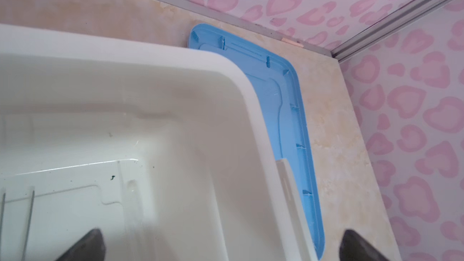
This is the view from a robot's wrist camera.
* **the blue lid near (270, 72) distance (gripper tips):** 0.395 meters
